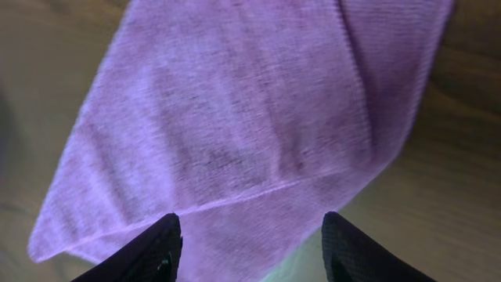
What distance along the pointing axis separates the jaws from the purple cloth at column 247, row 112?
A. 7 cm B. 66 cm C. 31 cm D. 15 cm
A
Is my end effector aligned on the purple cloth inside 1 cm?
A. Yes B. No
B
